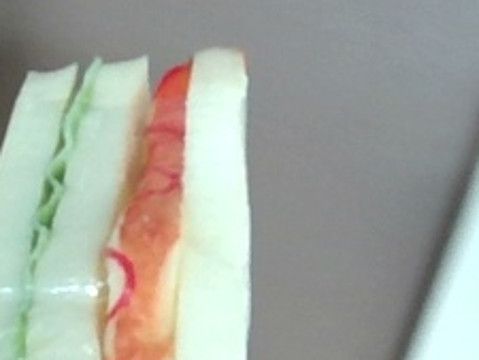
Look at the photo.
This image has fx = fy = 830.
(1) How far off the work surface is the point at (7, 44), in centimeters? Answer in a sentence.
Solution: The point at (7, 44) is 0.0 cm above the work surface.
